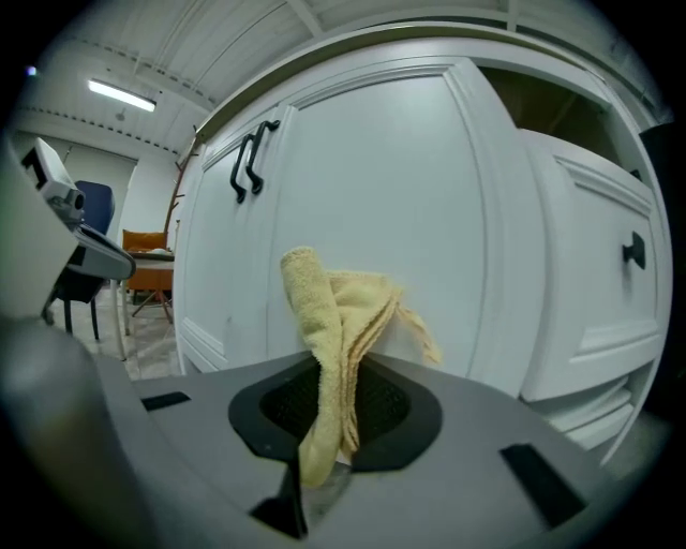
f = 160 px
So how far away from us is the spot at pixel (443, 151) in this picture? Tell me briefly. Looks like 3.9 in.
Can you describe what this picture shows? A gripper holds a yellow cloth in front of a white cabinet with black handles and a partly open drawer, with chairs visible in the room behind.
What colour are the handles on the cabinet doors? Black
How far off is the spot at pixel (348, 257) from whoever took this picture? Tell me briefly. Depth: 5.0 in.
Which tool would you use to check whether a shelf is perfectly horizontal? A spirit level
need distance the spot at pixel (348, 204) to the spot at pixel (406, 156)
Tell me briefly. 2.5 in or so.
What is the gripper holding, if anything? A yellow cloth
